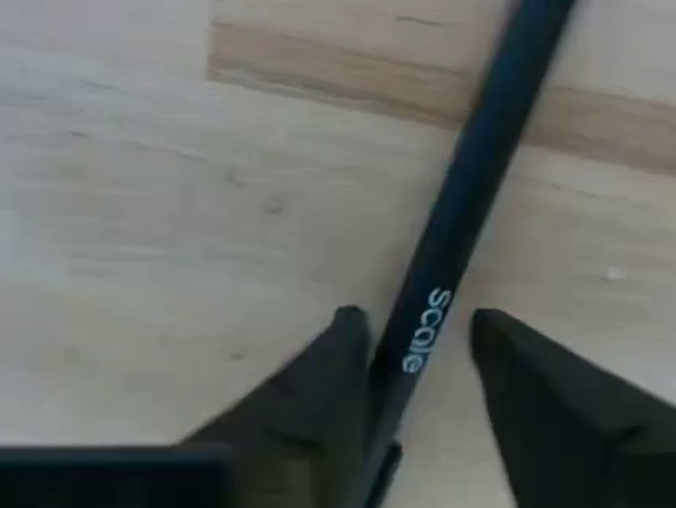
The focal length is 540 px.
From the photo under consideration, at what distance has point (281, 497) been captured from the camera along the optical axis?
42 millimetres

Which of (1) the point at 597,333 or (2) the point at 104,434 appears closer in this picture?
(1) the point at 597,333

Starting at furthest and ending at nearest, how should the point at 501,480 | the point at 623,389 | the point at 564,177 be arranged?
the point at 501,480 → the point at 564,177 → the point at 623,389

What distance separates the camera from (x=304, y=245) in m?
0.098

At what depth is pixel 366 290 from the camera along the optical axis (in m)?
0.099

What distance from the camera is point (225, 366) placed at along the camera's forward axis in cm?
10.9

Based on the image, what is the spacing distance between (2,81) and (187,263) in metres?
0.043

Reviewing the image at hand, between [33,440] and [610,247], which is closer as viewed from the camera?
[610,247]

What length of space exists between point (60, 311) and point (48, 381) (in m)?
0.017

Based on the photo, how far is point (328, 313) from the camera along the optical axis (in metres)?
0.103

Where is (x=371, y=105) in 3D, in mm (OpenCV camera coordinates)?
(6, -24, 87)

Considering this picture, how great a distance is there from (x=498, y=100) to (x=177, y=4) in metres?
0.052

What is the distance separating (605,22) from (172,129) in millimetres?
72

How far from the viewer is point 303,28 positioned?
3.31 inches

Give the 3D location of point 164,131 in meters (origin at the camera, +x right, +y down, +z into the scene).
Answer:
(-0.029, -0.020, 0.092)

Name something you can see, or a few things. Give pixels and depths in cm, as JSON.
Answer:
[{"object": "thin black pen", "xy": [481, 187], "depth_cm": 8.8}]

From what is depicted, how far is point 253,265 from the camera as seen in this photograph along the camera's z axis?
100mm

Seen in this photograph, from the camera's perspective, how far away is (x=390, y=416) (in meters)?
0.101
